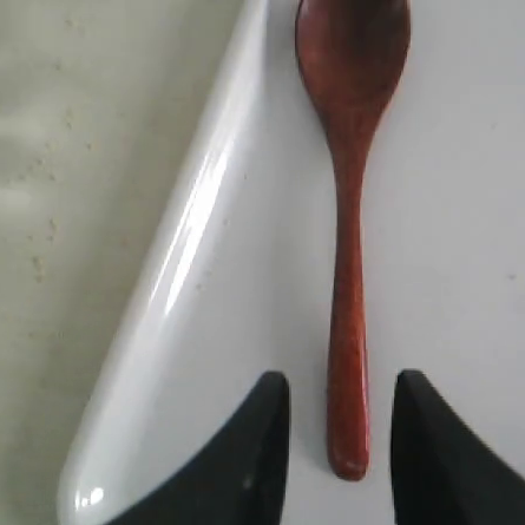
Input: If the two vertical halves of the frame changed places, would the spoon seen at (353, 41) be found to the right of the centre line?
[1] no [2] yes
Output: [1] no
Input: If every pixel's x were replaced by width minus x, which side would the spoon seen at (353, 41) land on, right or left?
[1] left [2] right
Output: [1] left
